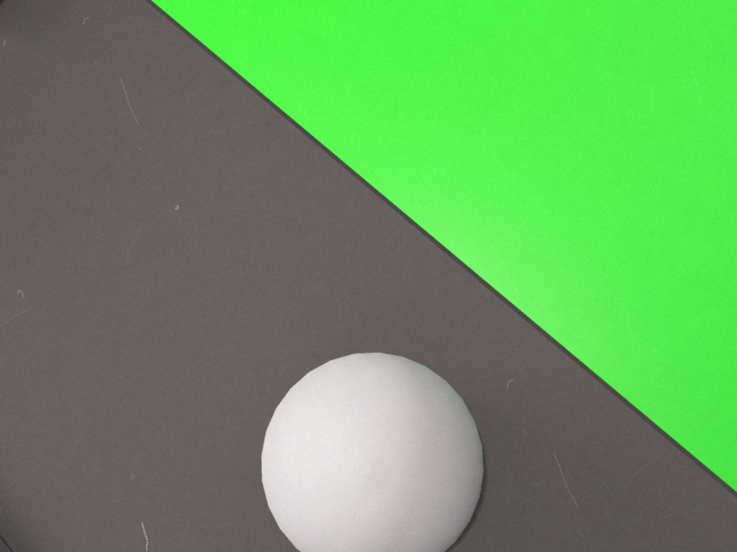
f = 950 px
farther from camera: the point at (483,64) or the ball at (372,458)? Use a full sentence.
Of the point at (483,64) and the ball at (372,458), the more distant from the viewpoint is the point at (483,64).
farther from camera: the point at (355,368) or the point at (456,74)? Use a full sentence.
Of the point at (355,368) and the point at (456,74), the more distant from the viewpoint is the point at (456,74).
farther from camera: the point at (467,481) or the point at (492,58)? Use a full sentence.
Of the point at (467,481) and the point at (492,58), the more distant from the viewpoint is the point at (492,58).
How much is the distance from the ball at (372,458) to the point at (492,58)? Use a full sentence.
Taking depth into account, the ball at (372,458) and the point at (492,58) are 114 centimetres apart.
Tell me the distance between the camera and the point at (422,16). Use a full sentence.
Measured from the camera, the point at (422,16) is 135 centimetres away.
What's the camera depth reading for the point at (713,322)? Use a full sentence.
Along the camera's viewing axis, the point at (713,322) is 126 centimetres out.
